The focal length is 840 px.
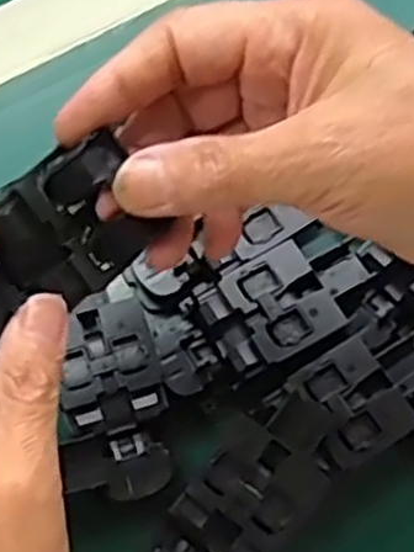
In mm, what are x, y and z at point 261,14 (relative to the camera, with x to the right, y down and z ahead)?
(15, -73, 242)

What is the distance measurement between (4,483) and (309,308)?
17.2 cm

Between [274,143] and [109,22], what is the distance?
228mm

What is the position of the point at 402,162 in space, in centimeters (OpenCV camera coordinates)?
(5.0, -2.9, 22.3)

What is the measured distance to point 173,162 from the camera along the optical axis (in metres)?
0.245

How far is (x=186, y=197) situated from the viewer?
0.807 feet

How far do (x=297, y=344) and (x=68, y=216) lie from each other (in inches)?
4.96

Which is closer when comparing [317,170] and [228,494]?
[317,170]

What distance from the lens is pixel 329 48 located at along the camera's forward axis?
0.776 ft

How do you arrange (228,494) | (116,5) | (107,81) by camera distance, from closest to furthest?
(107,81) → (228,494) → (116,5)

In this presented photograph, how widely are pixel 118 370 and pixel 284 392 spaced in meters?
0.067

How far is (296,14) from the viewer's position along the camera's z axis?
241 mm

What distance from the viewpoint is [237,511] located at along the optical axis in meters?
0.320

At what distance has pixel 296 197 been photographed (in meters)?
0.233

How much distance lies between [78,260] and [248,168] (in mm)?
62

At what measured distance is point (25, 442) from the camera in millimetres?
222

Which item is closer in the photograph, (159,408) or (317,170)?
(317,170)

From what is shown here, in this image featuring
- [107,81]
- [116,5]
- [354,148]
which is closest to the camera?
[354,148]

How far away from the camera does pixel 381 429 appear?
1.107ft

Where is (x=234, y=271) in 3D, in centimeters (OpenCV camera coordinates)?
(1.2, -0.2, 36.0)

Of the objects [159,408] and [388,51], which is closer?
[388,51]

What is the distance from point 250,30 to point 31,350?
0.110 metres

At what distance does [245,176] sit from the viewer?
0.237 metres
